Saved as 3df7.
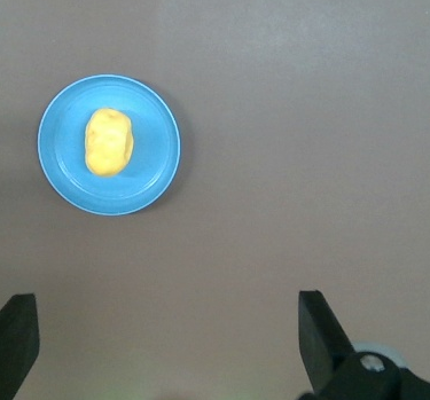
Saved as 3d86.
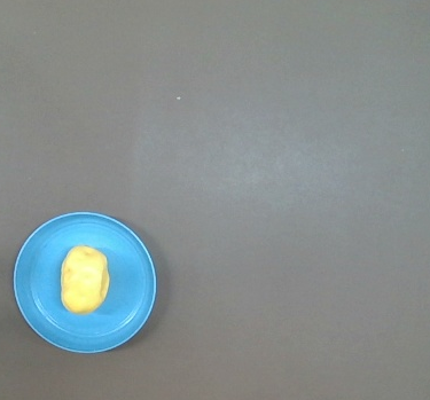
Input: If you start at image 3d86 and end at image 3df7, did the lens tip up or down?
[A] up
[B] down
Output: B
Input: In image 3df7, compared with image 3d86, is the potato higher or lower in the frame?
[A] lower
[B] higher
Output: B
